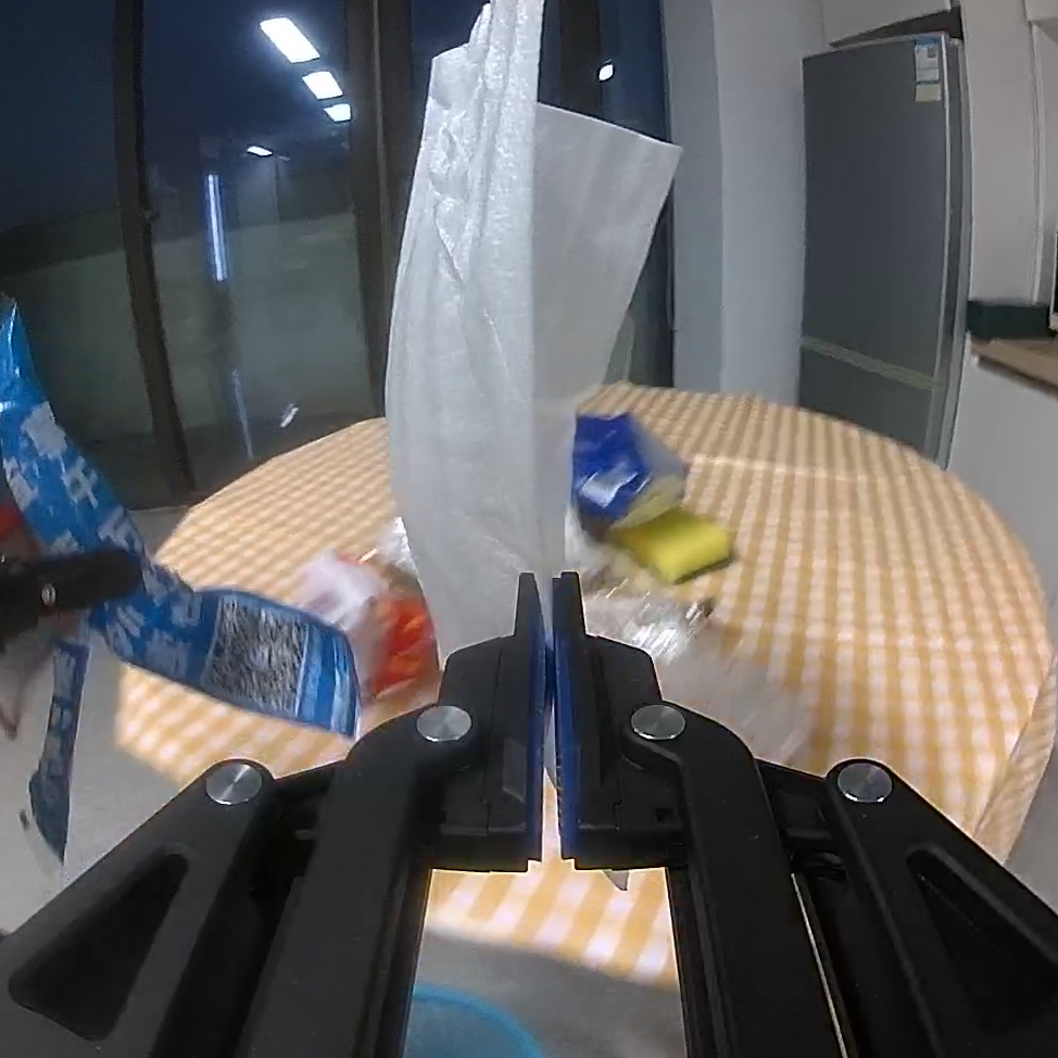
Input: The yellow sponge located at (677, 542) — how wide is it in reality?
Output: 5.2cm
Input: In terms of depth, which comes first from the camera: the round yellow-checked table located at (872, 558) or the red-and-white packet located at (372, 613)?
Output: the red-and-white packet
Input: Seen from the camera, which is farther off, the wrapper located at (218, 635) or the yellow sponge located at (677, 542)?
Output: the yellow sponge
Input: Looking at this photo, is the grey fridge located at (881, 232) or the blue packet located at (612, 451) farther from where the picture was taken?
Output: the grey fridge
